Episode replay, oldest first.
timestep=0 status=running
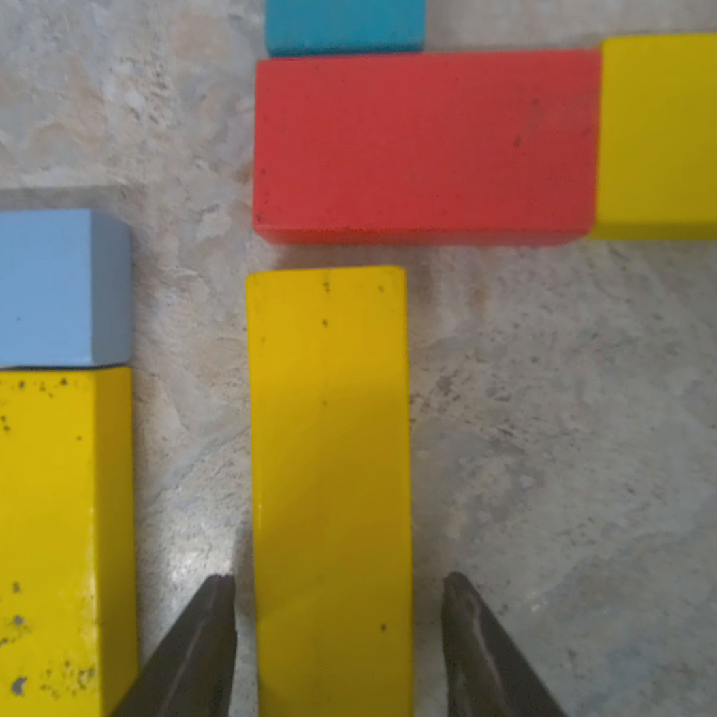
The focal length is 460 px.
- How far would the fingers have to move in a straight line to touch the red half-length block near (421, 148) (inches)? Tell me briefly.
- Around 3.3 inches, I'd say.
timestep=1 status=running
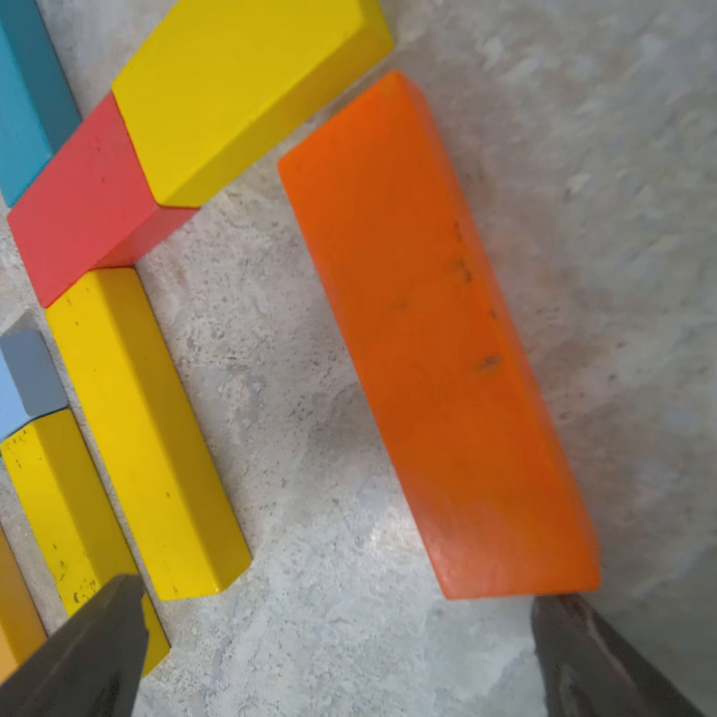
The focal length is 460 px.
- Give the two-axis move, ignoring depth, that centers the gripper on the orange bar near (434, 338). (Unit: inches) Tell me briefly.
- Adjust 0.7 inches to the right and 2.0 inches up.
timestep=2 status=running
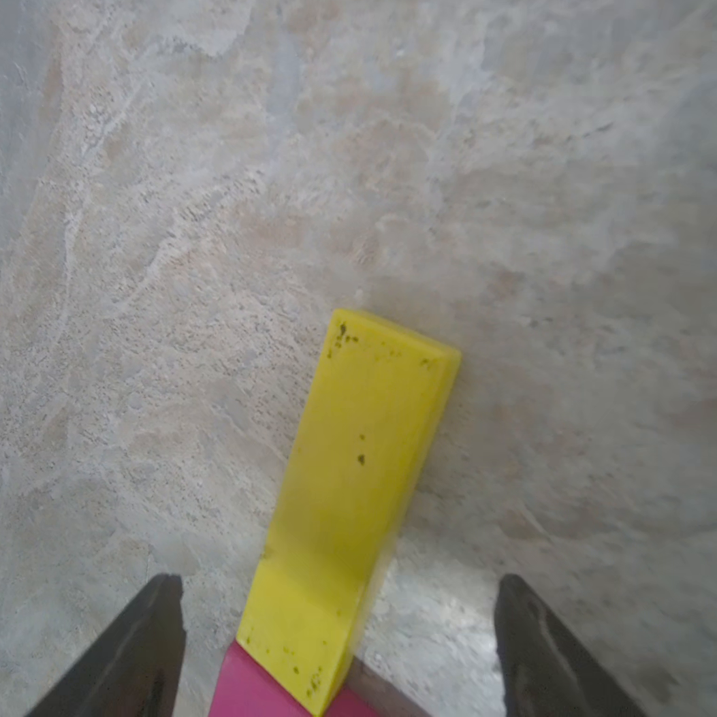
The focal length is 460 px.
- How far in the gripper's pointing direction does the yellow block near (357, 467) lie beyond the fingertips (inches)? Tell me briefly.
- 0.8 inches more.
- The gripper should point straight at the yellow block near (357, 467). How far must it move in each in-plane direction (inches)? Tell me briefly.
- Shift it 0.2 inches to the right and 0.6 inches up.
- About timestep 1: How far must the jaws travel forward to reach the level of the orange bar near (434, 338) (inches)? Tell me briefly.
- That'd be 0.4 inches.
